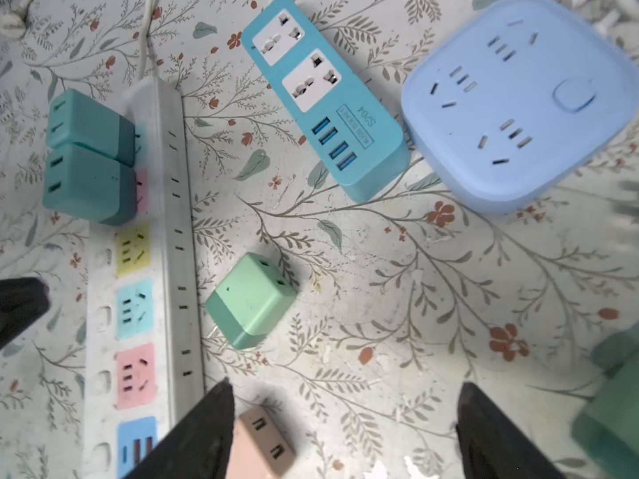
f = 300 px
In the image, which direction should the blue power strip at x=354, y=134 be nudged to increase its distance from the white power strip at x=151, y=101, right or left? right
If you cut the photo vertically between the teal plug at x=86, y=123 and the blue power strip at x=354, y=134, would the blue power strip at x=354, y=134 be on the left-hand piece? no
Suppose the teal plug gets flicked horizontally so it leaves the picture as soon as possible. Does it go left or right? left
